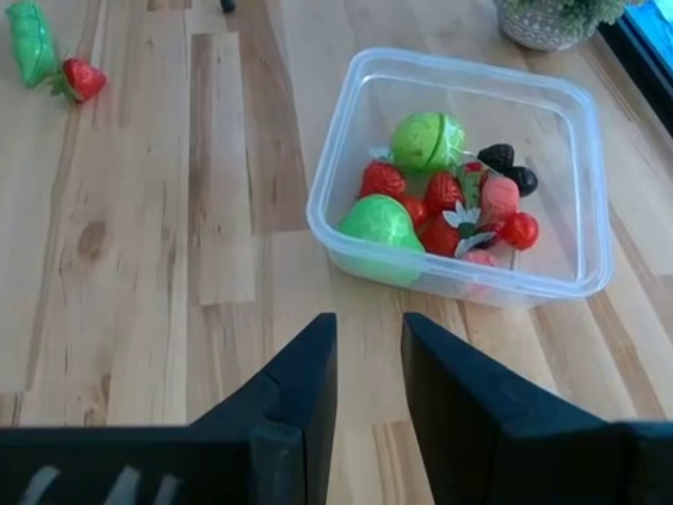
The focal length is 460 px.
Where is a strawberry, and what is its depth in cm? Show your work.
Location: (382, 180)
Edges: (364, 178), (405, 180)
Apparent span = √((405 - 364)² + (180 - 178)²) = 41 px
True span ≈ 2.9 cm
Distance = focal length · true span / apparent span = 460 · 2.9 / 41 = 32.5 cm
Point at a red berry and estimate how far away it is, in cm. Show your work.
Location: (518, 232)
Edges: (506, 219), (536, 241)
Apparent span = √((536 - 506)² + (241 - 219)²) = 37 px
True span ≈ 2.4 cm
Distance = focal length · true span / apparent span = 460 · 2.4 / 37 = 29.8 cm
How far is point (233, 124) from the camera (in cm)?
36.1
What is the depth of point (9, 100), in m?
0.357
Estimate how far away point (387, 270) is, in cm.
28.4
